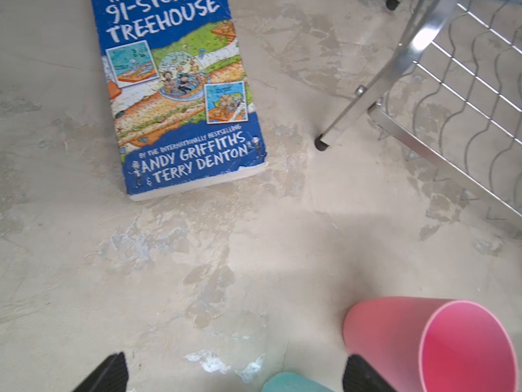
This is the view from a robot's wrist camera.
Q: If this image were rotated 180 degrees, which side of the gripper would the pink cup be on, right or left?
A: left
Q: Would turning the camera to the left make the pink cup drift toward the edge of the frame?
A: yes
